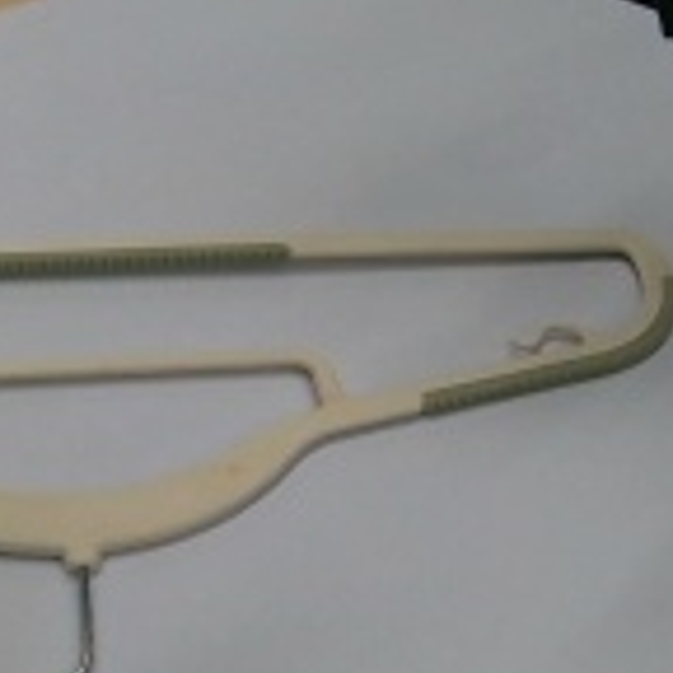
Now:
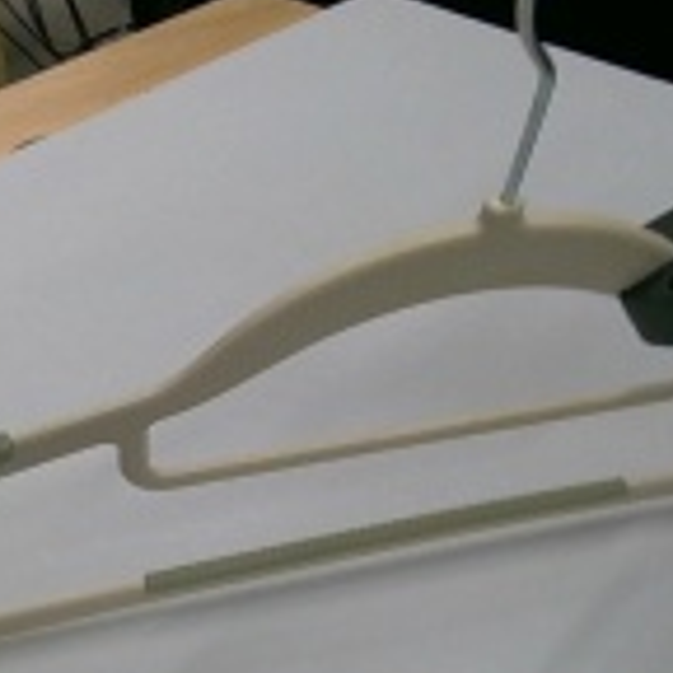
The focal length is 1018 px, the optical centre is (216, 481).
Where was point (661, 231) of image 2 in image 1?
moved
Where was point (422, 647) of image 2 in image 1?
[369, 505]
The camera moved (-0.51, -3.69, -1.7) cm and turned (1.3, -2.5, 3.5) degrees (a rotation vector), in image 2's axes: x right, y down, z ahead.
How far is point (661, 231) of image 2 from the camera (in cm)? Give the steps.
In image 1: it moved, so can't triangulate
Depth by eye ≈ 23.0 cm
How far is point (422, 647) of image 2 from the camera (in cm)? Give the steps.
In image 1: (369, 505)
Lens distortion: small
Corrected for the turn = (369, 505) rotated by (-1.3, 2.5, -3.5) degrees = (417, 518)
Parallax in y = 518 - 647 = -129 px
Pixels from centre = 518 - 481 = 37 px
Depth = (focal length × move down - pixels from centre × move ahead) / parallax = (1018 × (-3.69) - 37 × (-1.7)) / (-129) = (-3756.42 - (-62.9)) / (-129) = -3693.52 / (-129) = 28.6 cm
